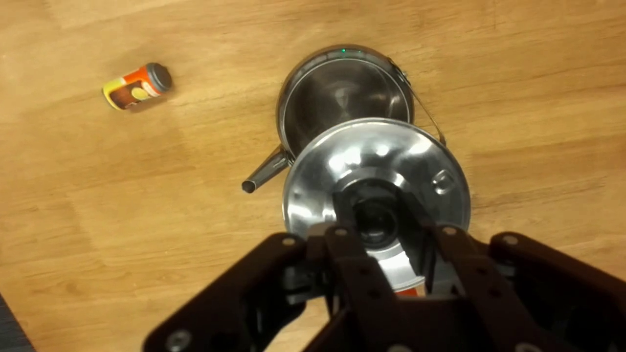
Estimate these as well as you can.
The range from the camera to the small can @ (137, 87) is 32.3 centimetres.
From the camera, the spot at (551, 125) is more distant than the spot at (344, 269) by 24.8 centimetres.
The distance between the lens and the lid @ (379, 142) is 17.7 centimetres.
